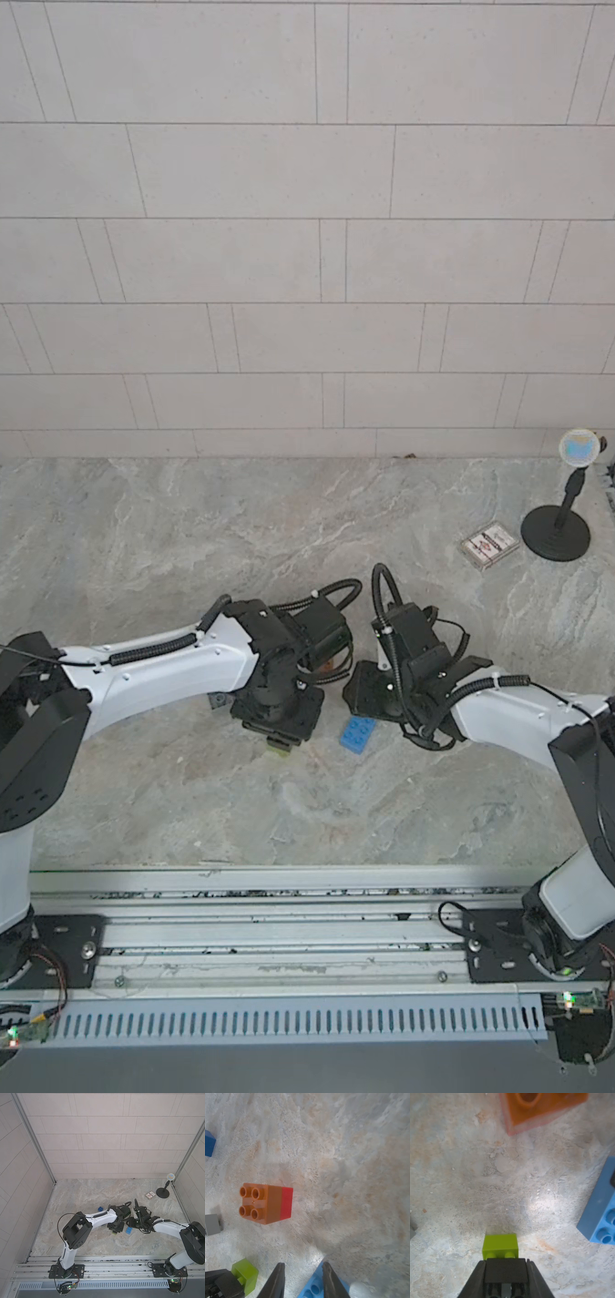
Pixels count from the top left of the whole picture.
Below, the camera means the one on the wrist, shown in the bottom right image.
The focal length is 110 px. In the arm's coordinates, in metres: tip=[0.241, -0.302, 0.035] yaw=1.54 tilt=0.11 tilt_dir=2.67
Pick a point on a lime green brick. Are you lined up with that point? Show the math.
Lime green brick: pixel (500, 1246)
Going straight down, the gripper lands at: (506, 1246)
Gap right in the image: about -0.005 m
Gap up in the image: about 0.014 m
Image right, in the arm's axes = (cos(yaw), sin(yaw)) = (cos(1.54), sin(1.54)) = (0.031, 1.000)
Image up, in the arm's axes = (-sin(yaw), cos(yaw)) = (-1.000, 0.031)
Move = gap right * image right + gap up * image up = -0.005 * (0.031, 1.000) + 0.014 * (-1.000, 0.031) = (-0.014, -0.005) m
Target = tip + move = (0.241, -0.302) + (-0.014, -0.005) = (0.227, -0.307) m
Length of the move = sqrt((-0.014)^2 + (-0.005)^2) = 0.015 m
Lined up (within 0.02 m)? 0.015 < 0.02, so yes
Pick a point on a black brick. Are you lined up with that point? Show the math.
Black brick: pixel (505, 1270)
Going straight down, the gripper lands at: (506, 1246)
Gap right in the image: about -0.002 m
Gap up in the image: about 0.012 m, after correcting for the viewing angle (in raw pixels, the point is below the landing spot)
Image right, in the arm's axes = (cos(yaw), sin(yaw)) = (cos(1.54), sin(1.54)) = (0.031, 1.000)
Image up, in the arm's axes = (-sin(yaw), cos(yaw)) = (-1.000, 0.031)
Move = gap right * image right + gap up * image up = -0.002 * (0.031, 1.000) + 0.012 * (-1.000, 0.031) = (-0.012, -0.002) m
Target = tip + move = (0.241, -0.302) + (-0.012, -0.002) = (0.229, -0.304) m
Length of the move = sqrt((-0.012)^2 + (-0.002)^2) = 0.012 m
Lined up (within 0.02 m)? 0.012 < 0.02, so yes
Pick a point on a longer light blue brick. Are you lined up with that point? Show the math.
Longer light blue brick: pixel (605, 1213)
Going straight down, the gripper lands at: (506, 1246)
Gap right in the image: about 0.072 m
Gap up in the image: about 0.043 m
Image right, in the arm's axes = (cos(yaw), sin(yaw)) = (cos(1.54), sin(1.54)) = (0.031, 1.000)
Image up, in the arm's axes = (-sin(yaw), cos(yaw)) = (-1.000, 0.031)
Move = gap right * image right + gap up * image up = 0.072 * (0.031, 1.000) + 0.043 * (-1.000, 0.031) = (-0.041, 0.073) m
Target = tip + move = (0.241, -0.302) + (-0.041, 0.073) = (0.200, -0.229) m
Length of the move = sqrt((-0.041)^2 + 0.073^2) = 0.084 m
Lined up (within 0.02 m)? 0.084 >= 0.02, so no
